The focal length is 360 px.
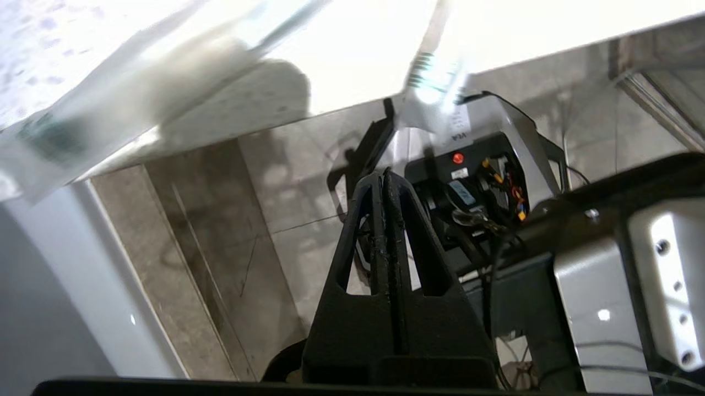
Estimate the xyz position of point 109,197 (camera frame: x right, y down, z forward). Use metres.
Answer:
(-0.273, -0.006, 0.399)

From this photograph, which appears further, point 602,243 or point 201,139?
point 602,243

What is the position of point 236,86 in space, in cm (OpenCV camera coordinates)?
(-5.6, -5.5, 17.1)

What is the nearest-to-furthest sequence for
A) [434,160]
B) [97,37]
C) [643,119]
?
[97,37] < [434,160] < [643,119]

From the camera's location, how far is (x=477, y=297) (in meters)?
0.260

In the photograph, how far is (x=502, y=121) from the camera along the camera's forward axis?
0.796 meters

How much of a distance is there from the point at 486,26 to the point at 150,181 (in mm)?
385

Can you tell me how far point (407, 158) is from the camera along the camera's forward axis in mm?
790

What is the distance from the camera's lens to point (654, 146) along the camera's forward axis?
3.481 ft

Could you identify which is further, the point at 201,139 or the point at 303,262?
the point at 303,262

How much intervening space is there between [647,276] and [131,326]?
537 millimetres

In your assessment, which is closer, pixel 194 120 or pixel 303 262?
pixel 194 120

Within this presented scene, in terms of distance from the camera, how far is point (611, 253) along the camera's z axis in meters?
0.251

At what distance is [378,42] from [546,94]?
0.964 metres

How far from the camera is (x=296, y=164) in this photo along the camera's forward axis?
3.127ft

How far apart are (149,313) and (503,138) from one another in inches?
29.65

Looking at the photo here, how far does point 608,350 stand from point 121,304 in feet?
1.641

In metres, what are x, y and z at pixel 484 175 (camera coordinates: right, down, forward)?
(0.305, -0.064, 0.840)

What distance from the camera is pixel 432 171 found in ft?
2.652

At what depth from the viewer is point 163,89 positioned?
158 millimetres

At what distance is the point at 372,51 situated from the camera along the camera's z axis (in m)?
0.178

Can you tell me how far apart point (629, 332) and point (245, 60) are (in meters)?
0.312

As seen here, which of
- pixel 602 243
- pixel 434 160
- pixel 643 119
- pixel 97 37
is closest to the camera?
pixel 97 37
